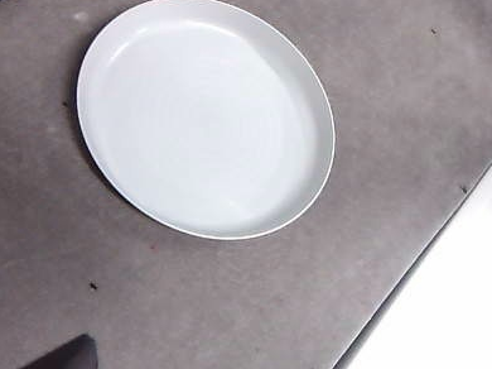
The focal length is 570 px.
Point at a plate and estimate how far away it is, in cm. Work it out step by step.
Location: (206, 119)
Edge pixels: (90, 48), (322, 187)
Size in the image = sqrt((322 - 90)^2 + (187 - 48)^2) = 270 px
Real size ≈ 18.8 cm
Distance = focal length * real size / size in the image = 570 * 18.8 / 270 = 39.7 cm
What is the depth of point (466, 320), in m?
0.473
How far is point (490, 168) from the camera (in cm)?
54.1
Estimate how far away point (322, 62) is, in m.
0.488
